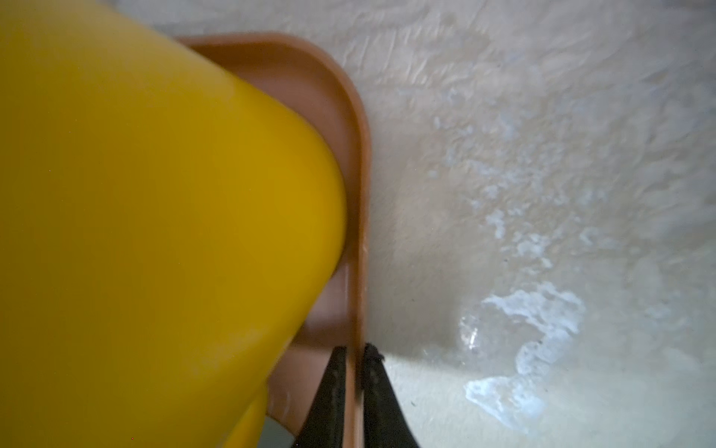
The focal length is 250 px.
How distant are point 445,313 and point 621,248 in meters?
0.061

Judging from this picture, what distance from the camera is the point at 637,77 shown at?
0.248 feet

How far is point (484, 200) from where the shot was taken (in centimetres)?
8.9

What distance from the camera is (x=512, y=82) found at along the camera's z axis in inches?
3.21

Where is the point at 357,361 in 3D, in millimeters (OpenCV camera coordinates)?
(1, 50, 96)

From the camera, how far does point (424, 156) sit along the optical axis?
9.0cm

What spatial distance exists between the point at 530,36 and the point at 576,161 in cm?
4.0

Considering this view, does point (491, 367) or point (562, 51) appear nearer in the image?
point (562, 51)

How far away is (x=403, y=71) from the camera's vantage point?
0.285 ft

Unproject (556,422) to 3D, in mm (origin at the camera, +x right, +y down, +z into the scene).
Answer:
(79, 74, 99)

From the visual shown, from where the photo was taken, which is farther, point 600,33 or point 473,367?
point 473,367

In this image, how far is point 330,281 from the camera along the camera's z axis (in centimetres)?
10.2

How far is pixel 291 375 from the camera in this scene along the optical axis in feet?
0.377

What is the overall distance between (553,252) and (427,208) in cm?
4.6

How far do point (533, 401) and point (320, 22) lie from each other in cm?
15.6

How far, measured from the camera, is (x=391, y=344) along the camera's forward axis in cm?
10.6

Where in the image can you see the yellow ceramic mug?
(154, 214)
